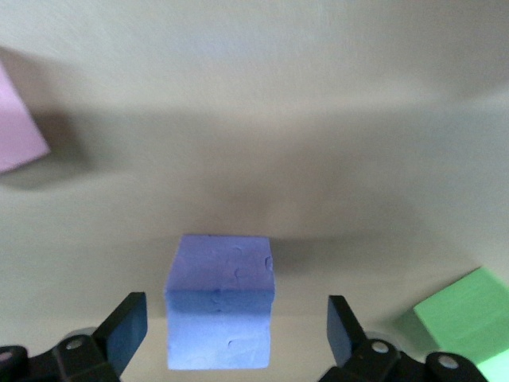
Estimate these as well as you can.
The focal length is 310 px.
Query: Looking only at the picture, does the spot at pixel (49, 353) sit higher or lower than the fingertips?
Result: The spot at pixel (49, 353) is lower in the picture.
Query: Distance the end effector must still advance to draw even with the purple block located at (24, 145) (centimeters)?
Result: Looks like 2.5 cm.
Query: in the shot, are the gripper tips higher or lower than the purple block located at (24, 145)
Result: In the shot, the gripper tips appear lower than the purple block located at (24, 145).
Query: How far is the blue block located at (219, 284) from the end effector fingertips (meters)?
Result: approx 0.019 m
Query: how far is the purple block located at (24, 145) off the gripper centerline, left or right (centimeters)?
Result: I'd say 12.8 cm left.
